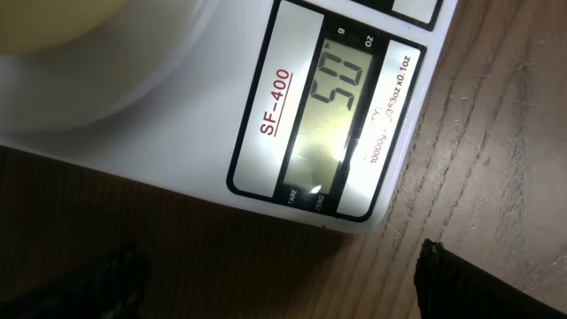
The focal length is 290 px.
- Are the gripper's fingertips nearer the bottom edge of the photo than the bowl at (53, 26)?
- Yes
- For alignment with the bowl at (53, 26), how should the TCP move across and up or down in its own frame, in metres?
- Left by 0.059 metres; up by 0.071 metres
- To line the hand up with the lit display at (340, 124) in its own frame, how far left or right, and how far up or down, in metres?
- Right by 0.021 metres; up by 0.038 metres
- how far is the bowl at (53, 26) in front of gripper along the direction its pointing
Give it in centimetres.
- 1.1 centimetres
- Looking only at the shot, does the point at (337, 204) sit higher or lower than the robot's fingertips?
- Higher
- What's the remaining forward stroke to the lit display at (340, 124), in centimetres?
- 2.7 centimetres
